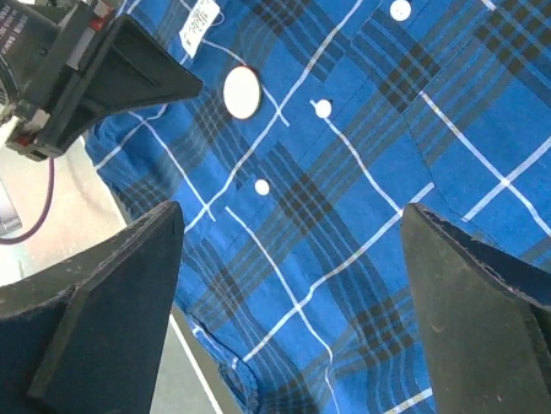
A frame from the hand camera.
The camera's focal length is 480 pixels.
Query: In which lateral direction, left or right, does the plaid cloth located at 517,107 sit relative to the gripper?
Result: right
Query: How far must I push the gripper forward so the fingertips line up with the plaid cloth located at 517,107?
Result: approx. 10.1 cm
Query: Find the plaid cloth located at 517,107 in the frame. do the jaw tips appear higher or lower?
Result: lower
